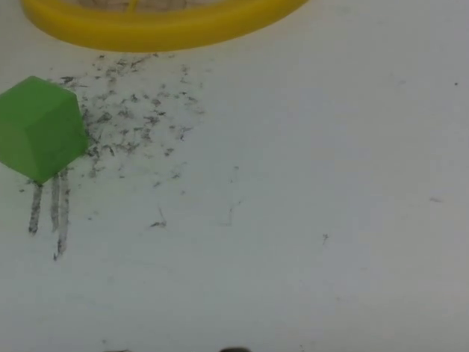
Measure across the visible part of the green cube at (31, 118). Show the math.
Actual size ≈ 4.6 cm
Opposite edges: (12, 87), (62, 168)
Size in the image = sqrt((62 - 12)^2 + (168 - 87)^2) = 95 px
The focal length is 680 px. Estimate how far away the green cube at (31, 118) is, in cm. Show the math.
Depth = focal length * actual size / size in the image = 680 * 4.6 / 95 = 32.9 cm
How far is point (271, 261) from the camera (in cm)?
27.8
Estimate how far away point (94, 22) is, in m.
0.413
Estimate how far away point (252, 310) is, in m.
0.261
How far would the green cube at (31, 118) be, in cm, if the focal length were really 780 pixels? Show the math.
Depth = focal length * actual size / size in the image = 780 * 4.6 / 95 = 37.8 cm
